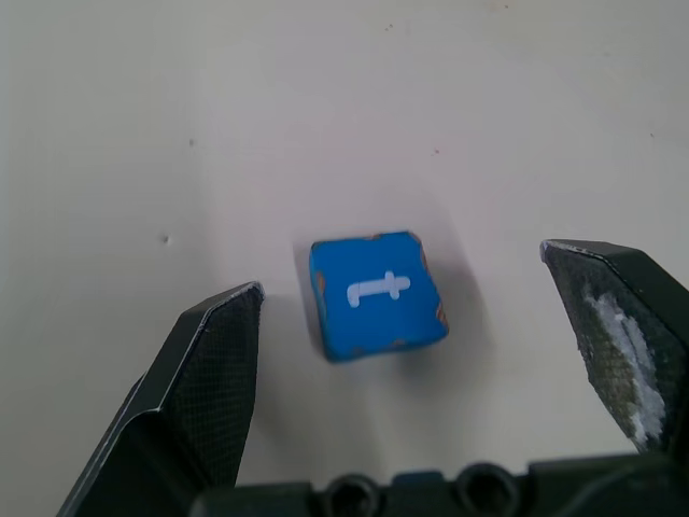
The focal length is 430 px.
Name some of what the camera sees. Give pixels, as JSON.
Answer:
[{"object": "table", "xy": [324, 108]}]

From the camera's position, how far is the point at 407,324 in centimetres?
10.4

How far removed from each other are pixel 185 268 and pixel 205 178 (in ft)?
0.090

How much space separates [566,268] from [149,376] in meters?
0.083

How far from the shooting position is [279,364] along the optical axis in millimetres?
104

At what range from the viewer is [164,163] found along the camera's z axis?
0.120 metres

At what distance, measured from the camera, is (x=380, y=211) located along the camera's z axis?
0.412 ft

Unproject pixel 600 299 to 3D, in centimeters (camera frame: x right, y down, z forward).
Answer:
(4.8, 0.7, 7.8)

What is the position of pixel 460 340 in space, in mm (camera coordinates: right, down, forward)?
(33, 22, 114)

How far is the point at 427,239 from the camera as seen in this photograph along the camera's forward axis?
0.125 metres

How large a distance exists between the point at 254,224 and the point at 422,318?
0.170 feet

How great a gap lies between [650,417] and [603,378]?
1.4cm

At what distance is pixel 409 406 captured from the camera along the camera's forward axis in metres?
0.106

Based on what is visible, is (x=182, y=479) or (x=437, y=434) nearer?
(x=182, y=479)

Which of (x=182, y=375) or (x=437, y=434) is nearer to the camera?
(x=182, y=375)

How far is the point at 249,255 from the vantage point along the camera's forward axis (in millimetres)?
114

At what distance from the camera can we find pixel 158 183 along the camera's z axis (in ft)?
0.385
